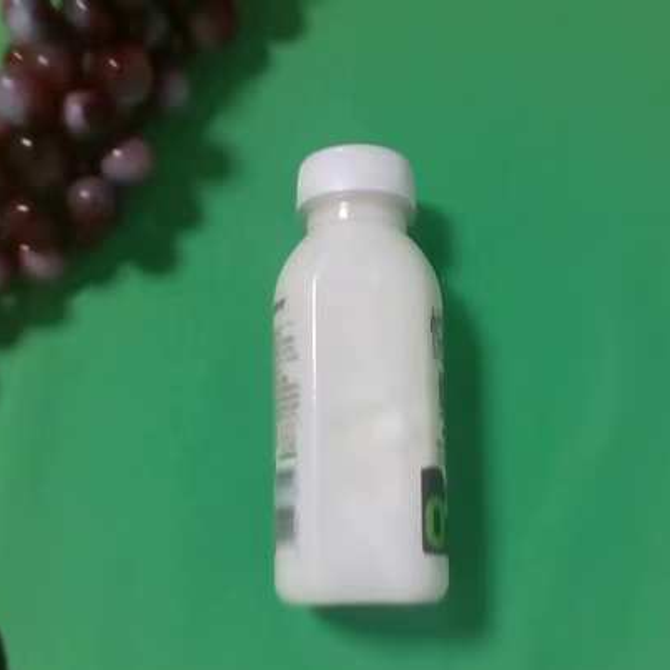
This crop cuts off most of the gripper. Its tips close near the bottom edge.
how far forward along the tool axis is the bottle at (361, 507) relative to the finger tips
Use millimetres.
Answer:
172
